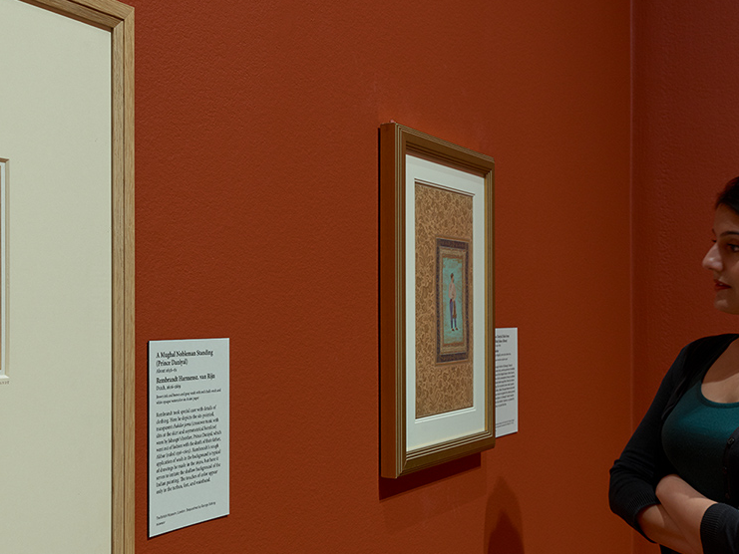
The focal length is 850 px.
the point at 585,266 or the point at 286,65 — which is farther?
the point at 585,266

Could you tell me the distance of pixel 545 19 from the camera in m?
2.79

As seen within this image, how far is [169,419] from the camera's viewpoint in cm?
129

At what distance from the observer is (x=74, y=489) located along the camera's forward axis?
3.65 ft

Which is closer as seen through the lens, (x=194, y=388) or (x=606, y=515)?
(x=194, y=388)

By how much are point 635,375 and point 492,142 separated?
158 cm

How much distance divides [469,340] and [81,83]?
1.32 meters

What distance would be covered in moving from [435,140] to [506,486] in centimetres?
106

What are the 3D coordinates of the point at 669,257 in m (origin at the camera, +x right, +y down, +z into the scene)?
(1.20, -0.08, 3.50)

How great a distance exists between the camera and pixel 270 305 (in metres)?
1.52

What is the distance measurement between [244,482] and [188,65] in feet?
2.32

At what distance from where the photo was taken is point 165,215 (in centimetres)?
130

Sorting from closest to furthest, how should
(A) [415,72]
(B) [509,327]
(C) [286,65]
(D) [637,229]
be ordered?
1. (C) [286,65]
2. (A) [415,72]
3. (B) [509,327]
4. (D) [637,229]

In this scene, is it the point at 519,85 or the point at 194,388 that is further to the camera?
the point at 519,85

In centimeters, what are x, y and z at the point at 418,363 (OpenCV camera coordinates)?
(11, 20, 196)

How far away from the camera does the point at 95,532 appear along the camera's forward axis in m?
1.14

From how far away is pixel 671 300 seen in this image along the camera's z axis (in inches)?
138

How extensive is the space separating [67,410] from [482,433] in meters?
1.37

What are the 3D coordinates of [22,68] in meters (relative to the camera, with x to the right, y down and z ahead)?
(-0.44, -0.26, 1.06)

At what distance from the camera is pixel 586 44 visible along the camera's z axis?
3.14 m

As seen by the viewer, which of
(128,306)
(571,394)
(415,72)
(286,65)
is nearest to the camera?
(128,306)

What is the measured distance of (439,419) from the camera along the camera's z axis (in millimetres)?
2039

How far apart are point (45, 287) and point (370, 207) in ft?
2.92
